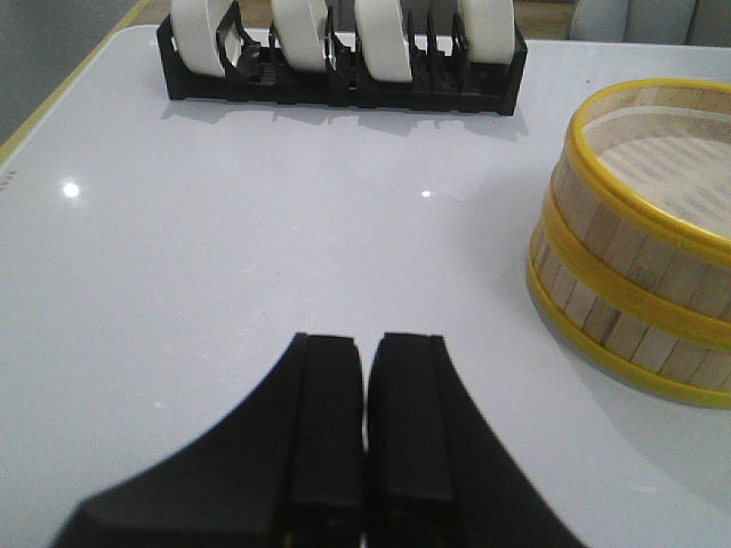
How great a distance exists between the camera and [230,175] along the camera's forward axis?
21.48 inches

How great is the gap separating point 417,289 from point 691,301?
188 millimetres

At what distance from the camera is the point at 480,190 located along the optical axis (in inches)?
21.50

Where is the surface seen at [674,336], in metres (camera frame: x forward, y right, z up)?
(0.345, 0.188, -0.054)

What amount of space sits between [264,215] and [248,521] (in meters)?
0.450

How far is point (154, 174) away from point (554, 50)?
0.578m

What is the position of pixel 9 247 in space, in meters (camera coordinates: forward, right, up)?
(0.458, -0.289, 0.001)

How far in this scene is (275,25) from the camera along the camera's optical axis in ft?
2.021

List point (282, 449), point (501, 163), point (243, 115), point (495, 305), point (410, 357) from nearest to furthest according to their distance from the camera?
point (282, 449), point (410, 357), point (495, 305), point (501, 163), point (243, 115)

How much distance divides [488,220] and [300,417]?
44.2 centimetres

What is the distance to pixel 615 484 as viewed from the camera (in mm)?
331

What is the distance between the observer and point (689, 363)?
0.353 meters

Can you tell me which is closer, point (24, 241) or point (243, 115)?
point (24, 241)

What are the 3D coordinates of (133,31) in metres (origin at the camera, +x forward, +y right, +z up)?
(0.788, -0.326, 0.303)

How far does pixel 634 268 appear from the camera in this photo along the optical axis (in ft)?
1.116

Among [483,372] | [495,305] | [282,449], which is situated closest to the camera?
[282,449]

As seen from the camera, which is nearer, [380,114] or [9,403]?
[9,403]

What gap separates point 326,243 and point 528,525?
41.4 cm

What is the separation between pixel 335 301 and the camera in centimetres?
42.8

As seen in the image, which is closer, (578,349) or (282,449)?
(282,449)

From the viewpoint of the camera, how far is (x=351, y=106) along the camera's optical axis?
2.156 feet

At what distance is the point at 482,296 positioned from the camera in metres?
0.440

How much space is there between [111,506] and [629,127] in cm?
45.9
